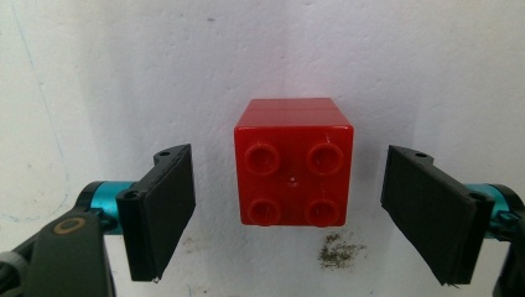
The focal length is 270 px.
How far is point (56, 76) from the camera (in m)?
0.110
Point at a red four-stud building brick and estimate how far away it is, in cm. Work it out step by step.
Location: (292, 163)
Opposite edges: (237, 162), (351, 162)
Apparent span = 351 - 237 = 114 px
Physical span ≈ 3.0 cm
Depth = focal length × physical span / apparent span = 270 × 3.0 / 114 = 7.1 cm
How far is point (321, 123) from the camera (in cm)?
7.1
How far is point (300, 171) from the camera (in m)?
0.072
